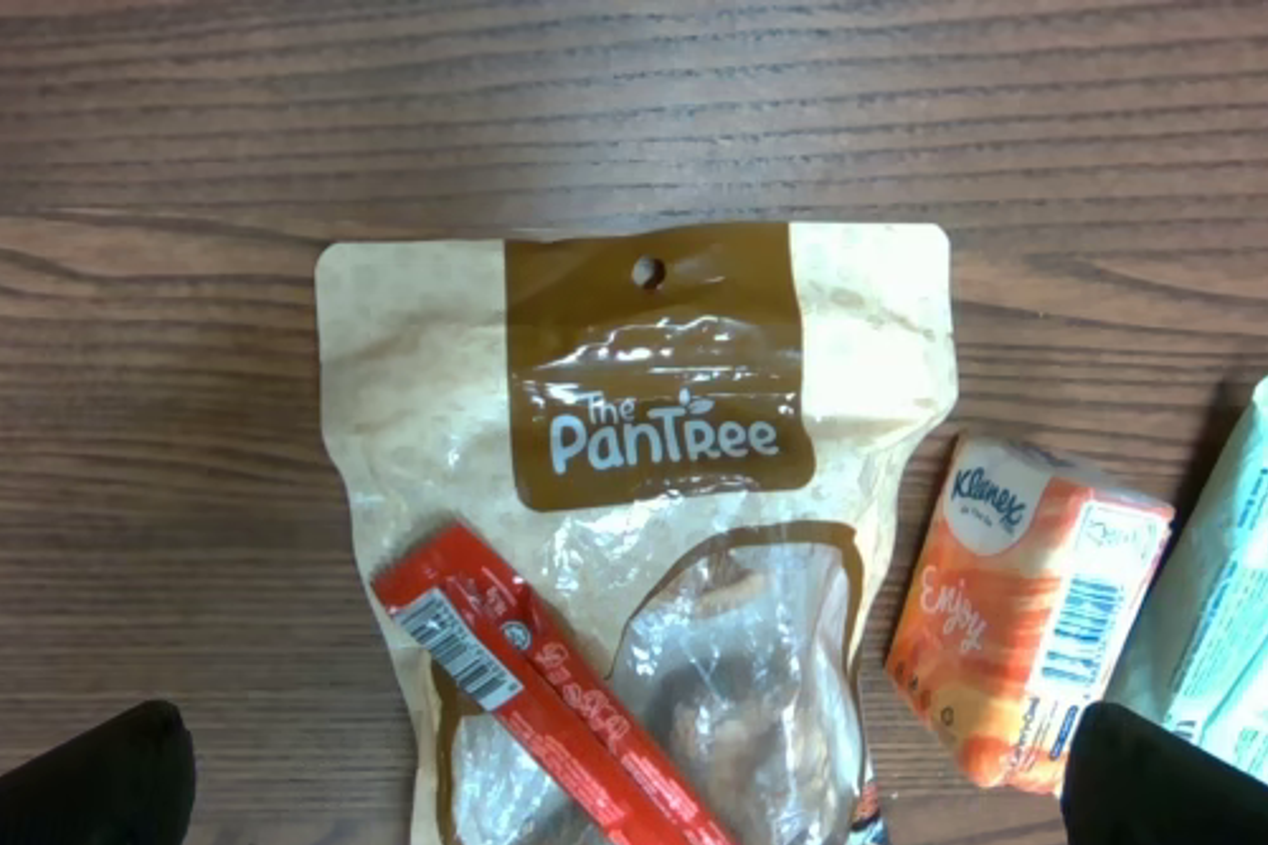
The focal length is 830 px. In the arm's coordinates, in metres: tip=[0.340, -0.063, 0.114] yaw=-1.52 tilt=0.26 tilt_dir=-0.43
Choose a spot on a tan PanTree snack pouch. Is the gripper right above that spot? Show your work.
Tan PanTree snack pouch: at (650, 402)
Where the gripper would land: (561, 510)
Error right in the picture ≈ 0.021 m
Error up in the picture ≈ 0.024 m
Picture right, in the arm's axes = (cos(yaw), sin(yaw)) = (cos(-1.52), sin(-1.52)) = (0.051, -0.999)
Picture up, in the arm's axes = (-sin(yaw), cos(yaw)) = (0.999, 0.051)
Move = error right · picture right + error up · picture up = 0.021 · (0.051, -0.999) + 0.024 · (0.999, 0.051) = (0.025, -0.020) m
Goal = tip + move = (0.340, -0.063) + (0.025, -0.020) = (0.365, -0.083) m
Distance to move = √(0.025² + (-0.020)²) = 0.032 m
Lined up (within 0.02 m)? 0.032 ≥ 0.02, so no
